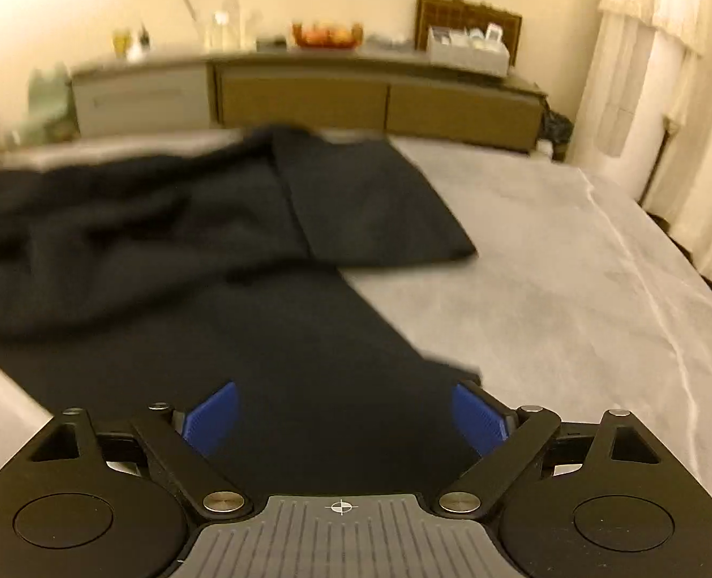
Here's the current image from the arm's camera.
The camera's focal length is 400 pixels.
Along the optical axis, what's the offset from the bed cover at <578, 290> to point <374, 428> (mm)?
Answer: -95 millimeters
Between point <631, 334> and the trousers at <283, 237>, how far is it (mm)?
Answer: 271 millimeters
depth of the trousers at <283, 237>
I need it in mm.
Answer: 288 millimeters
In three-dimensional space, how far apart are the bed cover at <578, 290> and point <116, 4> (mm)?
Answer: 1942 millimeters
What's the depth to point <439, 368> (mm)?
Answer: 212 millimeters
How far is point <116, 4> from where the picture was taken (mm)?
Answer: 1170 millimeters
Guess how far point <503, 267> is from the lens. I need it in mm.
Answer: 290 millimeters
